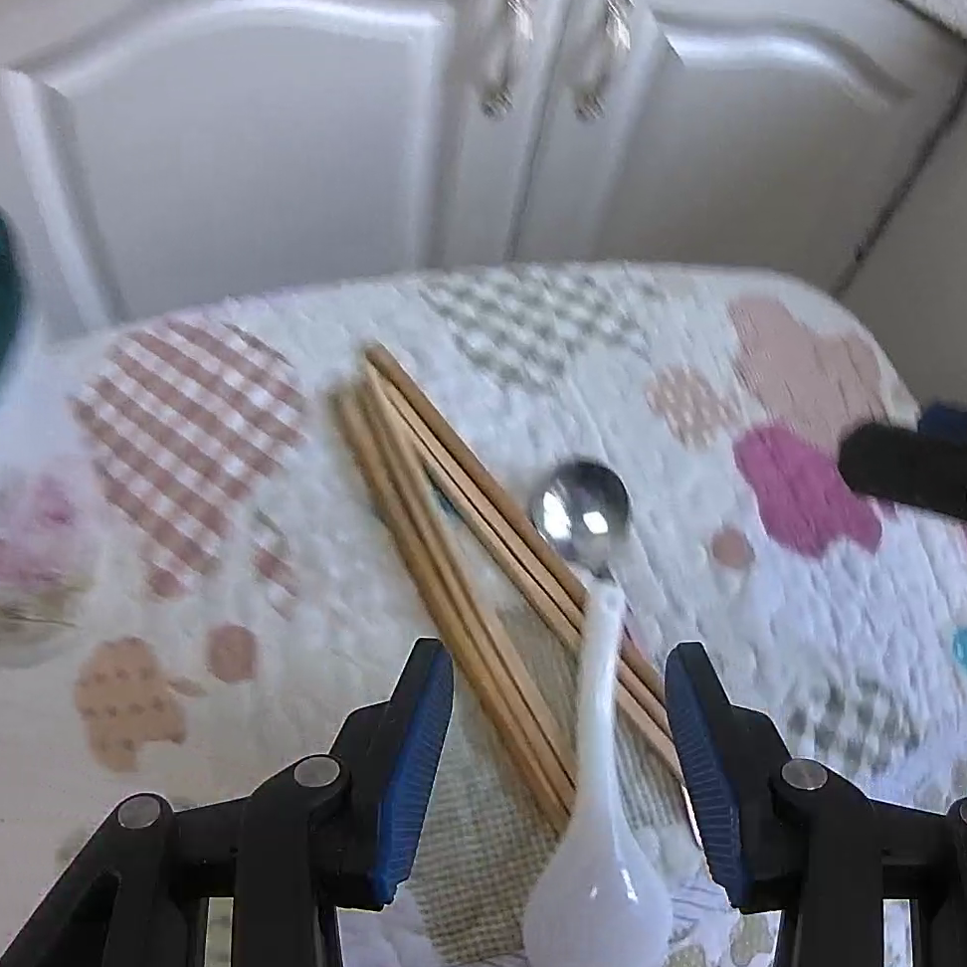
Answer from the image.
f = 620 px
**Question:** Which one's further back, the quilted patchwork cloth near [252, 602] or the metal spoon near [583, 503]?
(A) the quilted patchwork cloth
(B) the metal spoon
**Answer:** B

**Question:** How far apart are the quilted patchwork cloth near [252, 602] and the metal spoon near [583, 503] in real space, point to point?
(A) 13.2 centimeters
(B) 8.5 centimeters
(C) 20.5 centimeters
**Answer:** A

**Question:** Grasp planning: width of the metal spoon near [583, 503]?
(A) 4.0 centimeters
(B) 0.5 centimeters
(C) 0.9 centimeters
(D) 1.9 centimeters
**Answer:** A

